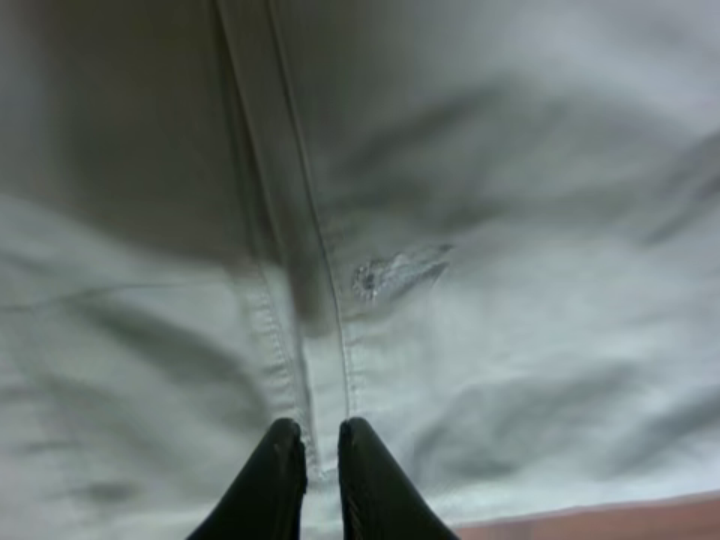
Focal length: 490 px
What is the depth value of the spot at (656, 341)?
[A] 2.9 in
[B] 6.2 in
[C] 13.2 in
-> B
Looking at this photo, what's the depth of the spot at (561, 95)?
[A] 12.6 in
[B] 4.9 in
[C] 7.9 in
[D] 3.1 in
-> B
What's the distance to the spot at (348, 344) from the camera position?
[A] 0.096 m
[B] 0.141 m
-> B
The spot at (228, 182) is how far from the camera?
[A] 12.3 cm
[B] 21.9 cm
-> A
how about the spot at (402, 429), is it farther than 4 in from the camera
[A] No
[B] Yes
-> B
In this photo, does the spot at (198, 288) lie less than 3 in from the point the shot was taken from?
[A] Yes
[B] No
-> B
